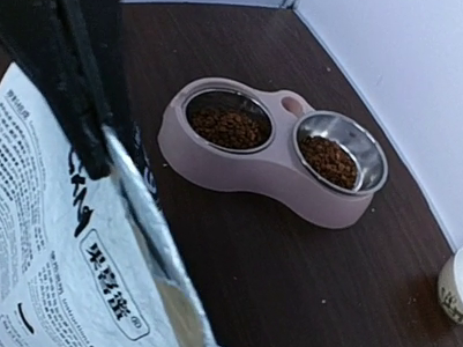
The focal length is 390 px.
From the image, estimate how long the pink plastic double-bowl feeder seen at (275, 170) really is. 29.0 centimetres.
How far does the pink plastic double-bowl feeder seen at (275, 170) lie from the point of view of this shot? 46.5 centimetres.
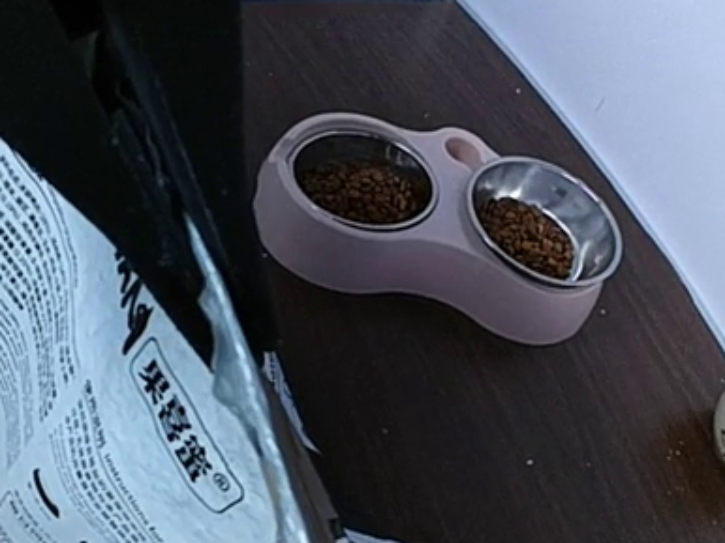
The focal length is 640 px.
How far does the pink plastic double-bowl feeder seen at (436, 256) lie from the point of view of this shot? 47.1 centimetres.
